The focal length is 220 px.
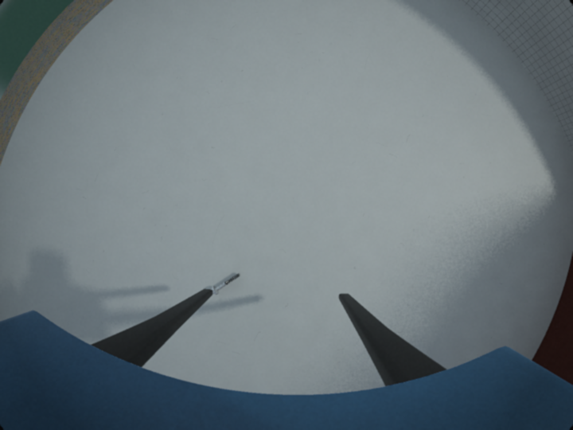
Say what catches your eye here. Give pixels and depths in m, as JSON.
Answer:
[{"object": "bolt", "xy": [224, 283], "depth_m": 0.158}]

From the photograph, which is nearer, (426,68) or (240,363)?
(240,363)

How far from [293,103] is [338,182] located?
7.8 cm

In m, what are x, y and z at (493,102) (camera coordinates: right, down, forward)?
(0.289, -0.157, 0.182)

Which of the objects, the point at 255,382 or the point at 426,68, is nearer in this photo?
the point at 255,382

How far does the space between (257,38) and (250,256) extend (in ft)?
0.70

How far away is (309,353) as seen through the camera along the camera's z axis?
161 mm

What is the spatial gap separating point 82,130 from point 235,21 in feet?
0.71

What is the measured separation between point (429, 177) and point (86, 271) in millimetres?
354

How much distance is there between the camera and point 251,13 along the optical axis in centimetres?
17.7

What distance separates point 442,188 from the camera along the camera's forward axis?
0.17 m

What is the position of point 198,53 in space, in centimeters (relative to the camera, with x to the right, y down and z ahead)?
(-9.1, -16.6, 17.3)

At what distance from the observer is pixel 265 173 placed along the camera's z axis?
0.551ft

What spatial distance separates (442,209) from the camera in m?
0.17

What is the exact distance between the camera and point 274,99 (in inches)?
6.75

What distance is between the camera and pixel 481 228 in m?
0.17

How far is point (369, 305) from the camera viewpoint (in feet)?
0.54
